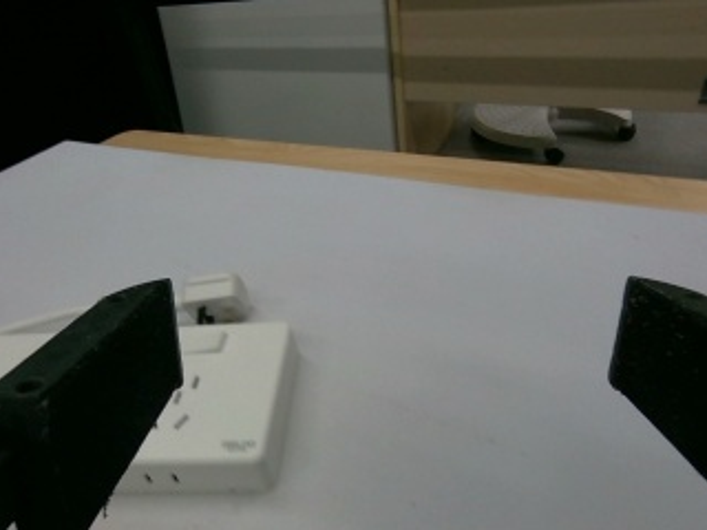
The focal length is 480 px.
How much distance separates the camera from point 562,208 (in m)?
0.376

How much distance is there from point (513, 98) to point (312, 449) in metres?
1.358

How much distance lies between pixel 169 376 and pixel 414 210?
0.325 m

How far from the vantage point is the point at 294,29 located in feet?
4.743

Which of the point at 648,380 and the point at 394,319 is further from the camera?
the point at 394,319

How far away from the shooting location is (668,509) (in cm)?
18.8

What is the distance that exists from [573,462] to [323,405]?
11.9 centimetres

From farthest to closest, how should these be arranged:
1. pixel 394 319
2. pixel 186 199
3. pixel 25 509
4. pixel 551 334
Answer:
pixel 186 199, pixel 394 319, pixel 551 334, pixel 25 509

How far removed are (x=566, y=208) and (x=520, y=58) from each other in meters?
1.103

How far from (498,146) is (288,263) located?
1.638 m

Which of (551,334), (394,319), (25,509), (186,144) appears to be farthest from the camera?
(186,144)

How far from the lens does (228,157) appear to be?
1.894 ft

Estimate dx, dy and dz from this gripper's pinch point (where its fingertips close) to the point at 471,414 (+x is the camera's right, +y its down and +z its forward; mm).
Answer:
(49, 66, 121)

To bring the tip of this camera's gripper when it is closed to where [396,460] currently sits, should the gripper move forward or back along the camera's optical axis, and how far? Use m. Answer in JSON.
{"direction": "forward", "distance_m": 0.107}

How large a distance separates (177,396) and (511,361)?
172 millimetres

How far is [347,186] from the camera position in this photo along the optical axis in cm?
44.6

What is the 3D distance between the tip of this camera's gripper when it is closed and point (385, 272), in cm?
22.1

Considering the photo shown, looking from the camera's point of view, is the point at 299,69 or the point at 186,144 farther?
the point at 299,69

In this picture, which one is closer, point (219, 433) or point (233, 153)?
point (219, 433)

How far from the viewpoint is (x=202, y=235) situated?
40.2 centimetres

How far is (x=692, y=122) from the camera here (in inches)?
71.53

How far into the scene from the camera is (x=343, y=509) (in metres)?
0.203

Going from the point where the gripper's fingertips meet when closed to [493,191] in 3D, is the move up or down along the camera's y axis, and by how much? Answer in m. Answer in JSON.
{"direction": "up", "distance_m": 0.070}

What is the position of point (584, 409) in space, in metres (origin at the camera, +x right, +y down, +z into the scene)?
(0.110, 0.069, 0.229)

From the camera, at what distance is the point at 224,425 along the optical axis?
21.6cm

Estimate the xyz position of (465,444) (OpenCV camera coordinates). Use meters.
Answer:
(0.051, 0.083, 0.221)

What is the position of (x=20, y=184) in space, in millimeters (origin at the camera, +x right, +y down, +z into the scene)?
(-377, -92, 540)
